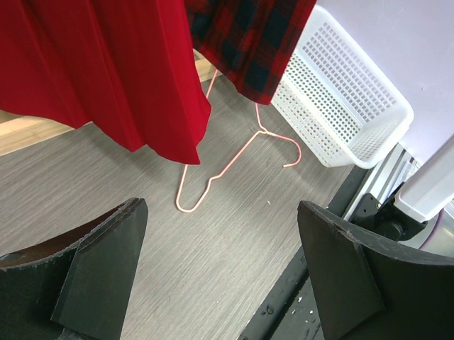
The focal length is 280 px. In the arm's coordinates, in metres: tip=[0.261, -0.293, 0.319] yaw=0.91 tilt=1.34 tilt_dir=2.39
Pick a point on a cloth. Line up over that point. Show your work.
Cloth: pixel (248, 38)
Spot straight below the gripper: (154, 267)
Error right in the image ≈ 0.095 m
Error up in the image ≈ 0.334 m
Image right, in the arm's axes = (cos(yaw), sin(yaw)) = (cos(0.91), sin(0.91)) = (0.614, 0.790)
Image up, in the arm's axes = (-sin(yaw), cos(yaw)) = (-0.790, 0.614)
Move = error right * image right + error up * image up = 0.095 * (0.614, 0.790) + 0.334 * (-0.790, 0.614) = (-0.206, 0.280) m
Goal = tip + move = (0.261, -0.293) + (-0.206, 0.280) = (0.055, -0.013) m
Distance to move = sqrt((-0.206)^2 + 0.280^2) = 0.348 m
Lined up to begin with (within 0.02 m)? 0.348 >= 0.02, so no
